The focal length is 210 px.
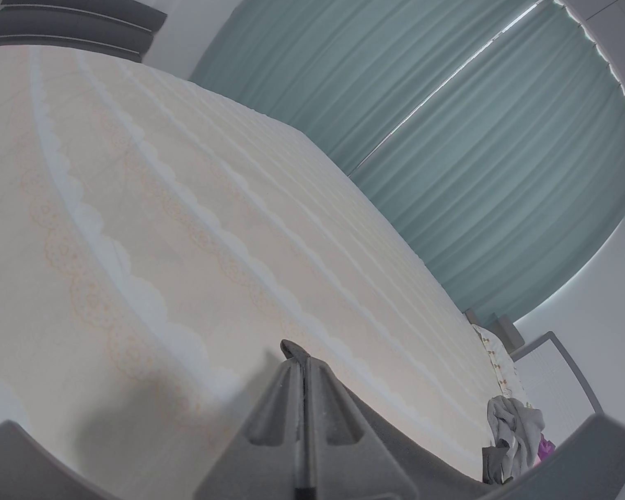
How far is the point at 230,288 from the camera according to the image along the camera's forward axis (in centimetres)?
12.7

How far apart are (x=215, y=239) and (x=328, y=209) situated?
0.280 m

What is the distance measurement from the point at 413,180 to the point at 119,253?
1.442 metres

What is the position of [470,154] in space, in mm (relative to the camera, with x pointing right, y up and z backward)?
(977, 590, -1078)

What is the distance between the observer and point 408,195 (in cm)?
128.5

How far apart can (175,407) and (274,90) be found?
5.804ft

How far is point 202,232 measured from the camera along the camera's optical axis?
13.8 cm

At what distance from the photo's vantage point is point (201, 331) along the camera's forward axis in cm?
9.6

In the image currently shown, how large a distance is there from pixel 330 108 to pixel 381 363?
1.491m

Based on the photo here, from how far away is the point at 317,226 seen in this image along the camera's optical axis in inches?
11.56

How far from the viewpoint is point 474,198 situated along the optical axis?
1151mm

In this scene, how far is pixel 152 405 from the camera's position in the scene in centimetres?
5.9

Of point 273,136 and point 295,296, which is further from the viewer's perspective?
point 273,136

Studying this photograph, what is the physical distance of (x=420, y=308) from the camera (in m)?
0.420

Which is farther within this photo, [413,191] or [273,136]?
[413,191]

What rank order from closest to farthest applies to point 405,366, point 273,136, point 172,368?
point 172,368
point 405,366
point 273,136

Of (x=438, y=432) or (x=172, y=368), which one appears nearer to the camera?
(x=172, y=368)

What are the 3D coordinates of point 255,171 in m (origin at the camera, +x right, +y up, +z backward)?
(-0.076, 0.105, -0.269)

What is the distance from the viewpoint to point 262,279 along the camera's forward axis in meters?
0.152

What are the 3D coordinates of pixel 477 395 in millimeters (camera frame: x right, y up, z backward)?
(385, -334, -357)

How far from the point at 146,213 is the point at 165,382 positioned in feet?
0.328

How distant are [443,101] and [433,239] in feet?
2.899

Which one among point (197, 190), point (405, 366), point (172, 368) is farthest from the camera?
point (405, 366)
